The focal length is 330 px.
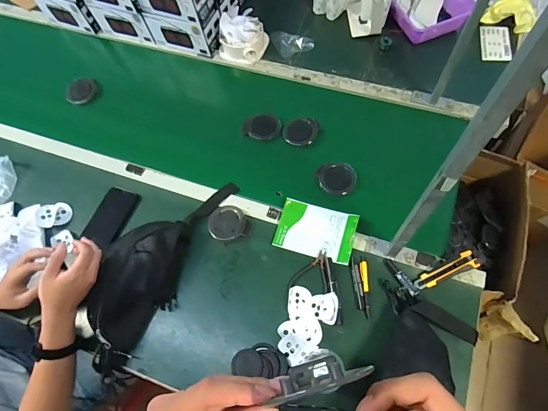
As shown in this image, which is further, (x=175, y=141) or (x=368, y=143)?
(x=175, y=141)

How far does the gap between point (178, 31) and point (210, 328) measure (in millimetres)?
835

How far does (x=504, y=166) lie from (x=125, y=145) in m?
1.349

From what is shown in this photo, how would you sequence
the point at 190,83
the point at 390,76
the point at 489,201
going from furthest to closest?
the point at 190,83 > the point at 489,201 > the point at 390,76

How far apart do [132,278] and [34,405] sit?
0.284m

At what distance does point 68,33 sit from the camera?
1208 mm

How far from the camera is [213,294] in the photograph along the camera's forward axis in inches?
27.76

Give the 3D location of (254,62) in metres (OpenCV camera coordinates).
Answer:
(-0.054, -0.421, 1.003)

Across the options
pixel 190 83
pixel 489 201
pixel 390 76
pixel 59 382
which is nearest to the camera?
pixel 59 382

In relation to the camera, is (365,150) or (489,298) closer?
(365,150)

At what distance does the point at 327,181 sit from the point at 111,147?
0.910 meters

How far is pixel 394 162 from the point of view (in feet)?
2.315

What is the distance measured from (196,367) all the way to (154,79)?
3.229 ft

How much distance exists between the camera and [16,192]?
0.880 meters

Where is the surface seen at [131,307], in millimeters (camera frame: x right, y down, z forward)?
(-290, 211, 671)

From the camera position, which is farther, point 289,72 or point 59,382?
point 289,72

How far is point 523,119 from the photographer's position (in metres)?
1.330

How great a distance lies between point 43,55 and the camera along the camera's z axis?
48.53 inches

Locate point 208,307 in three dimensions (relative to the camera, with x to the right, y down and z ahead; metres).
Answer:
(-0.138, 0.220, 0.691)

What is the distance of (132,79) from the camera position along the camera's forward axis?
122.8 centimetres

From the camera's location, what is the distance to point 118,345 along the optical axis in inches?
25.68

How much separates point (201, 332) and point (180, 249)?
195 mm

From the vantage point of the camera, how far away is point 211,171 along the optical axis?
47.36 inches
